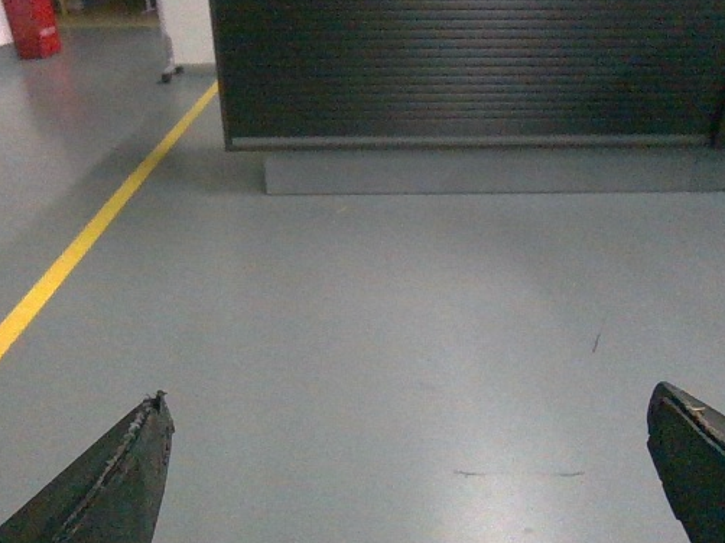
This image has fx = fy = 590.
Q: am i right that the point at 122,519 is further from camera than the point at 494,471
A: No.
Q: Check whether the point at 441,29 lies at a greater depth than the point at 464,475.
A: Yes.
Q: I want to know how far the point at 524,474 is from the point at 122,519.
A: ~82.6 cm.
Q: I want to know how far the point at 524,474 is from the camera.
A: ~82.1 cm.
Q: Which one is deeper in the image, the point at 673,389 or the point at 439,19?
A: The point at 439,19.
